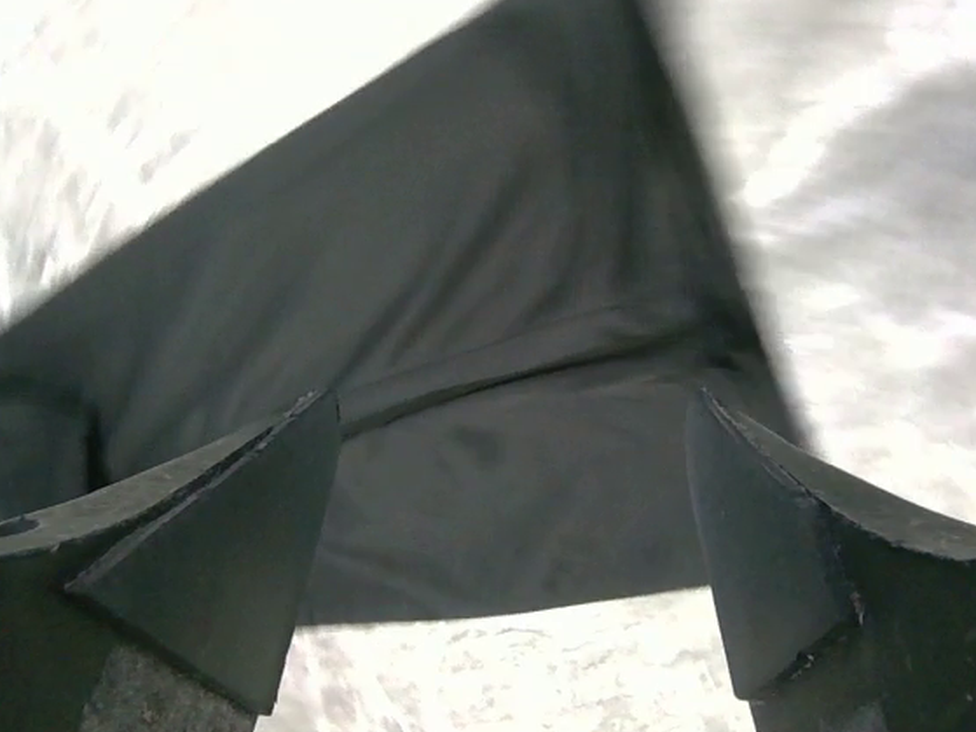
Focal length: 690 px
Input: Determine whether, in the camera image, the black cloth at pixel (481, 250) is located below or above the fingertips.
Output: above
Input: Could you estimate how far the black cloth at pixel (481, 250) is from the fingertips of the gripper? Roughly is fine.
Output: 12 centimetres
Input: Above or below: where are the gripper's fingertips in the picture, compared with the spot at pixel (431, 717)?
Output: above
